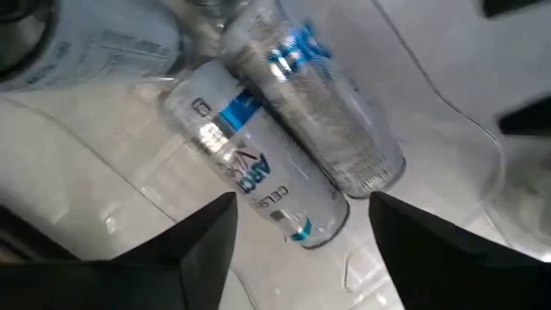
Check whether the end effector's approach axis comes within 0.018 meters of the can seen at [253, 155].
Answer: No.
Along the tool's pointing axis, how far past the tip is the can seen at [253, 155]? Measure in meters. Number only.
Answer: 0.073
